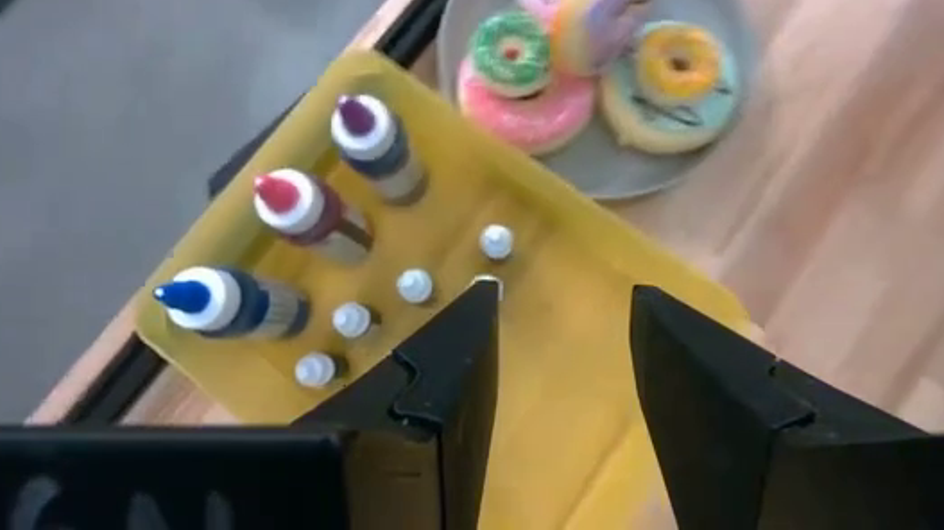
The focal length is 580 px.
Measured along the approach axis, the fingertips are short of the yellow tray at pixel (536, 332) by 7.8 inches.
